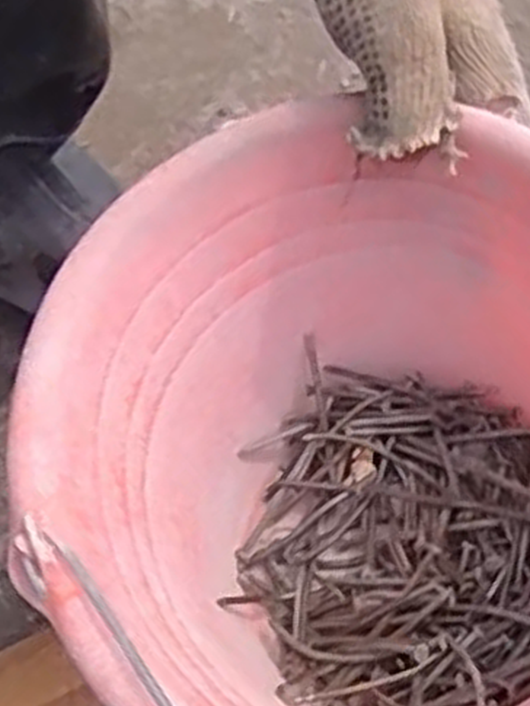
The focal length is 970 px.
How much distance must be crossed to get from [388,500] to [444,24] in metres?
0.204

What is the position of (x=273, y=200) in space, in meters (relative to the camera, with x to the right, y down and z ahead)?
(0.005, -0.060, 0.398)

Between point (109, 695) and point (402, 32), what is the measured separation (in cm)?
22.7

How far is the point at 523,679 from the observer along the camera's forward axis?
14.09 inches

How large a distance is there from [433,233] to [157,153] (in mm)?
331

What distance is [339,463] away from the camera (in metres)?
0.448

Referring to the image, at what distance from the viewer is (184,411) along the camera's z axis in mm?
413

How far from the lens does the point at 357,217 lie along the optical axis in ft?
1.316

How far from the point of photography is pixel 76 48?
0.420 metres

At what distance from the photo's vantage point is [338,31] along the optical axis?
13.78 inches

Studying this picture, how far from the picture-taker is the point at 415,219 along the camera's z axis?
1.297 feet

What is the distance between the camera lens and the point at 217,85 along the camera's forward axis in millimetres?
708

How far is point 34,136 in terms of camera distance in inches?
19.06

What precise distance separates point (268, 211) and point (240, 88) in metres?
0.330

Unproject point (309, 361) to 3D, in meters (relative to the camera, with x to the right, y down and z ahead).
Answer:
(0.021, 0.005, 0.448)

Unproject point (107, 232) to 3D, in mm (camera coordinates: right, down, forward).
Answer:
(-55, -42, 366)

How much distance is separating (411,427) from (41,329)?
0.577ft

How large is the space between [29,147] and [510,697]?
33.1 cm
